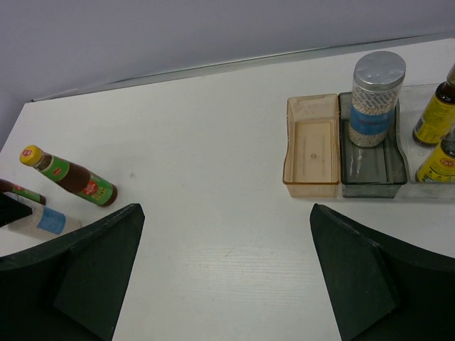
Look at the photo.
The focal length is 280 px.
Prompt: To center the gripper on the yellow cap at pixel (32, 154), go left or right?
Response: Left

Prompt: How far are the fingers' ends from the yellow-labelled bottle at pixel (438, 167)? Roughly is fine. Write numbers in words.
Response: Thirty-three centimetres

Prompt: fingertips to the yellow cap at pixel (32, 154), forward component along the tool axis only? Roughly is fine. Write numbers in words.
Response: Twenty-one centimetres

